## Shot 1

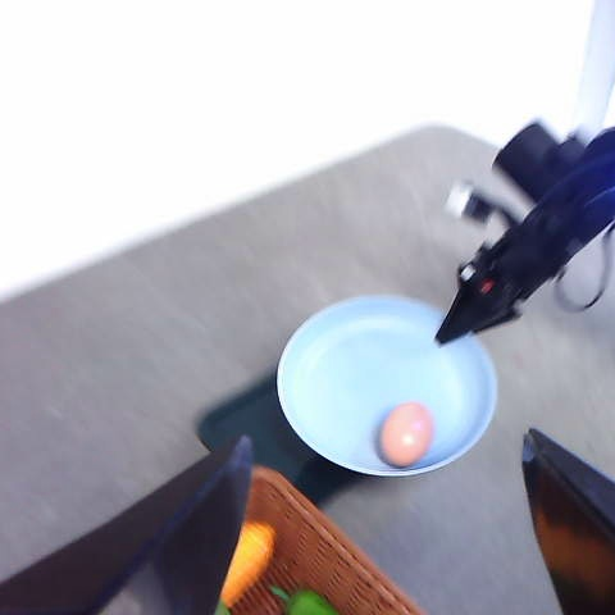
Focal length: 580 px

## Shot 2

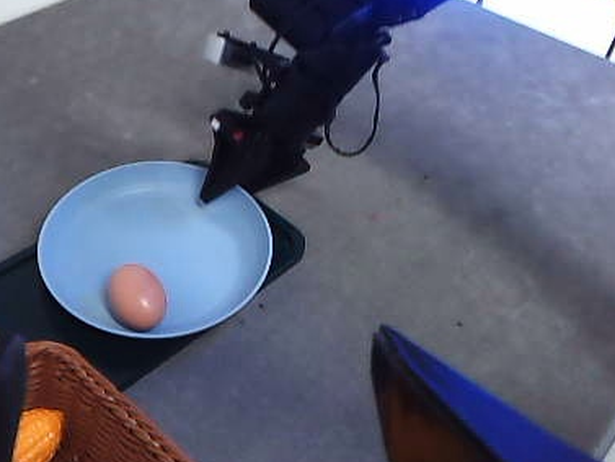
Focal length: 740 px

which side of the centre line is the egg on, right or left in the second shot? Left
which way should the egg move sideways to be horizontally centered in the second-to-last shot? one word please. Left
